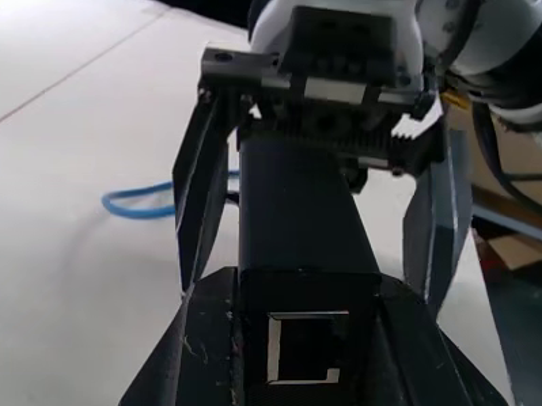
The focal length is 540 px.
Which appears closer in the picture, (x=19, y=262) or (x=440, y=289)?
(x=440, y=289)

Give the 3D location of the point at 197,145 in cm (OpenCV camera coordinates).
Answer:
(-2.2, -1.7, 15.8)

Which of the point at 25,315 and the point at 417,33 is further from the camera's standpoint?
the point at 25,315

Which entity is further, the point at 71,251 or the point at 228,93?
the point at 71,251

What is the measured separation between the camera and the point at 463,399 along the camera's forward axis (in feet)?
0.209

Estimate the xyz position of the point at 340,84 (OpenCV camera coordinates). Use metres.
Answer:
(0.019, -0.033, 0.157)

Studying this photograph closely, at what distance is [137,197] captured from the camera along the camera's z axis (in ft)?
1.209

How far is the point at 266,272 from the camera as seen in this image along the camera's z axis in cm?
7.8

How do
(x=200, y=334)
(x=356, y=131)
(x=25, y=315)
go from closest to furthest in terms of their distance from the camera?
1. (x=200, y=334)
2. (x=356, y=131)
3. (x=25, y=315)

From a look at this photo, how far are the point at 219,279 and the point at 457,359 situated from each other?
3.8 cm

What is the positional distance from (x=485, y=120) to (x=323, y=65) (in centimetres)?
18.7

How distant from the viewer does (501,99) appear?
0.285 metres

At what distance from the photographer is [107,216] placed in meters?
0.344

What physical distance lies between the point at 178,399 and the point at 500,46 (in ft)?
0.823

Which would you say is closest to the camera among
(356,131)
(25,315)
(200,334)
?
(200,334)

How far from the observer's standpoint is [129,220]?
345 mm

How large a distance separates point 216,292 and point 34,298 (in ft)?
0.740

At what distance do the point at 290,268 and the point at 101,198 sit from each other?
0.301 meters

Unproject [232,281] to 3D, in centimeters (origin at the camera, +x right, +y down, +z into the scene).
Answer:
(-0.6, 1.3, 8.7)

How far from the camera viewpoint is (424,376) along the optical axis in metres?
0.067

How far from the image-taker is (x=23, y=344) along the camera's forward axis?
248 mm

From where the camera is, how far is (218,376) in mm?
64

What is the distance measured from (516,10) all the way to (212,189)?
0.178 meters
